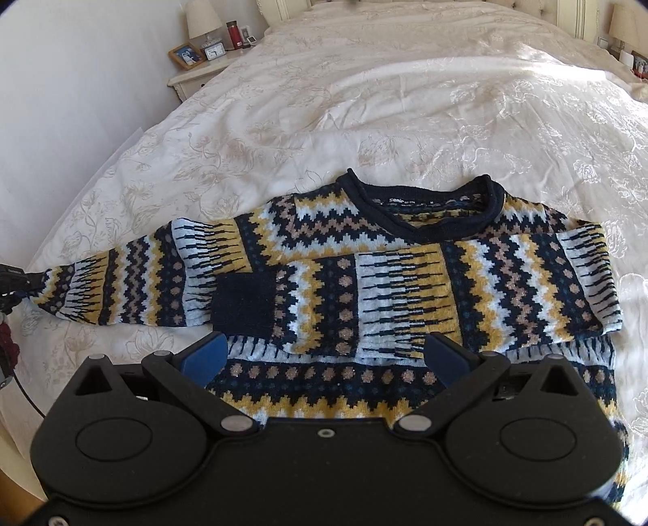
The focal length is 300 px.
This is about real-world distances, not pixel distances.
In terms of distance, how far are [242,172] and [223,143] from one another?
0.118 m

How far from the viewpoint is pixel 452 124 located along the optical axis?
40.5 cm

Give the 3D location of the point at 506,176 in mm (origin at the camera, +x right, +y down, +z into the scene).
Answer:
(229, -114, 327)

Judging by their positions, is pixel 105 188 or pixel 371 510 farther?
pixel 105 188

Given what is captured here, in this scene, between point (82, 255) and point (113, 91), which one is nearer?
point (82, 255)

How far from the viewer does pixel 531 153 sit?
34.2cm

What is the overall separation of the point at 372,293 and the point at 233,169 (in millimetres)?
294

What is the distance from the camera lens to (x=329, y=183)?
1.193ft

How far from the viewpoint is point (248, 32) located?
1270mm

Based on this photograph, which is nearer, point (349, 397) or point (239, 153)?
point (349, 397)

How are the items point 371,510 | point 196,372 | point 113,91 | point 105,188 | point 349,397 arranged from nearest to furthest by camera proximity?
1. point 371,510
2. point 196,372
3. point 349,397
4. point 105,188
5. point 113,91

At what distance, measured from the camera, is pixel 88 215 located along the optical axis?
0.395 m

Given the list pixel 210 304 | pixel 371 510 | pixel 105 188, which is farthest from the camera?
pixel 105 188

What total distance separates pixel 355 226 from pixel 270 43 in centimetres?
94.9

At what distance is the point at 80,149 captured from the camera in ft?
2.895

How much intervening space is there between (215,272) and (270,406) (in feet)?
0.508

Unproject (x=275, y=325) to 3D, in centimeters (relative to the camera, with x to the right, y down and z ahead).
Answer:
(-4.8, 5.4, 26.5)

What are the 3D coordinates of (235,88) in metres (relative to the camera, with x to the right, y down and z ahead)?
(-0.234, -0.443, 0.636)

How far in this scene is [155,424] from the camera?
5.1cm

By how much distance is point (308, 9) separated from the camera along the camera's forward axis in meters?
1.043

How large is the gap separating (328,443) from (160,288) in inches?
12.56

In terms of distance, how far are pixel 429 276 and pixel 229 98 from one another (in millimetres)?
616

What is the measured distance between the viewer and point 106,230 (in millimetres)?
376
